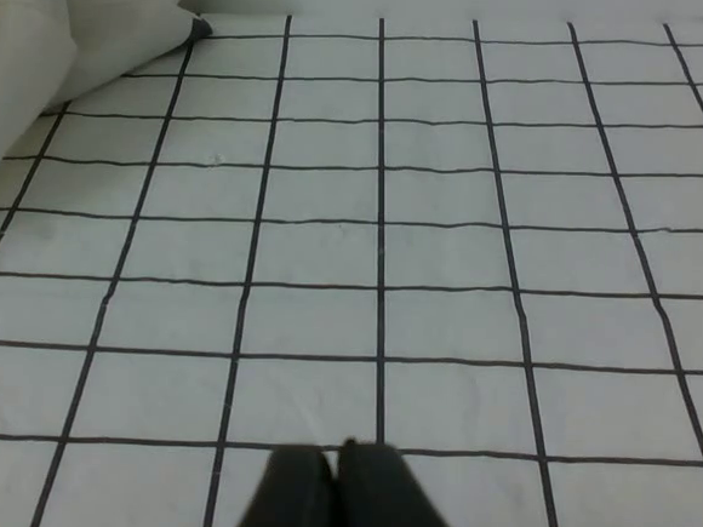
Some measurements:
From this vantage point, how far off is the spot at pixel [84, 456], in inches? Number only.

13.0

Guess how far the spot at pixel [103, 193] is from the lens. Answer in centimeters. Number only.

44.2

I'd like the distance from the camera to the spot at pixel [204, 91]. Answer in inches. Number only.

20.1

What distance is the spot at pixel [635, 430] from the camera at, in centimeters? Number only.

34.2

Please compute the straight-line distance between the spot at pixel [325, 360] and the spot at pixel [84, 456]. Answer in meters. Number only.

0.085

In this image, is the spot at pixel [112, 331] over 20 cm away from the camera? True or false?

true

